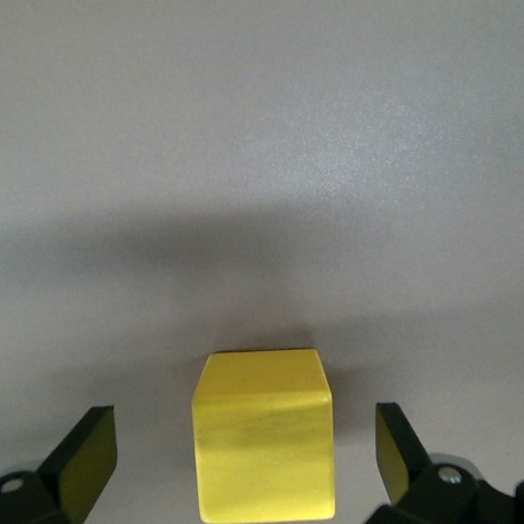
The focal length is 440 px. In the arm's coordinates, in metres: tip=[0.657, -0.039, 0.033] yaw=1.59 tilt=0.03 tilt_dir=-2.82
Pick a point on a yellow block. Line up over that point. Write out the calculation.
Yellow block: pixel (262, 434)
Where the gripper would land: (245, 412)
Gap right in the image ≈ 0.006 m
Gap up in the image ≈ -0.005 m
Image right, in the arm's axes = (cos(yaw), sin(yaw)) = (cos(1.59), sin(1.59)) = (-0.019, 1.000)
Image up, in the arm's axes = (-sin(yaw), cos(yaw)) = (-1.000, -0.019)
Move = gap right × image right + gap up × image up = 0.006 × (-0.019, 1.000) + (-0.005) × (-1.000, -0.019) = (0.005, 0.006) m
Goal = tip + move = (0.657, -0.039) + (0.005, 0.006) = (0.662, -0.033) m
Distance to move = √(0.005² + 0.006²) = 0.008 m
Lined up to begin with (within 0.02 m)? 0.008 < 0.02, so yes
